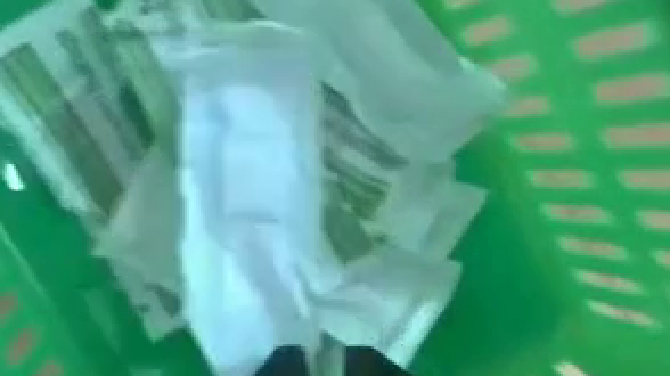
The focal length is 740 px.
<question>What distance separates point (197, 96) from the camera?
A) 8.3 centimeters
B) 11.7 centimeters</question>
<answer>B</answer>
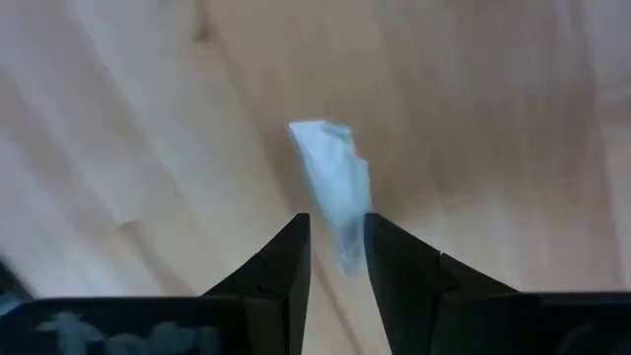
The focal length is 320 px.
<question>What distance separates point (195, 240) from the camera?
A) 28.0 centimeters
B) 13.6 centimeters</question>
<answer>B</answer>
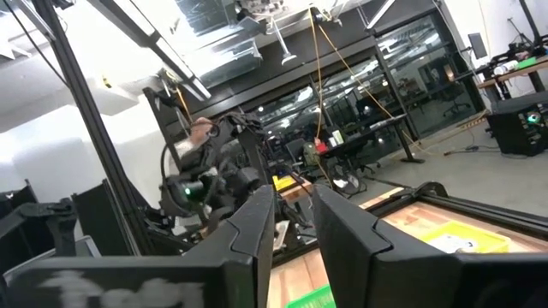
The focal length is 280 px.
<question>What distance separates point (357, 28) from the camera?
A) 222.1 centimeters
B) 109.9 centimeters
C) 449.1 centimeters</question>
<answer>C</answer>
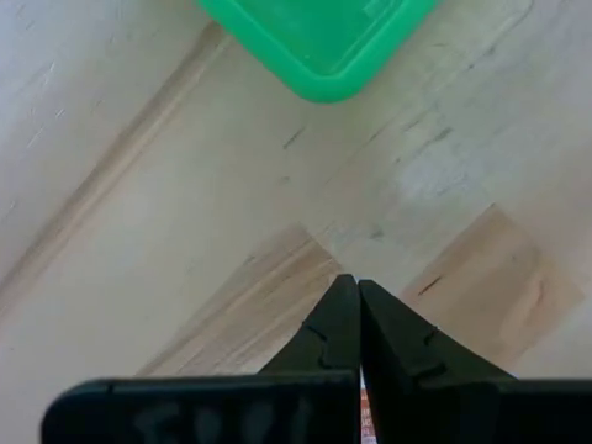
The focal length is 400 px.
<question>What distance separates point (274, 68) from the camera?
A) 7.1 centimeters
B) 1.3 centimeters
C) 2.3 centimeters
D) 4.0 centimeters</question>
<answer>A</answer>
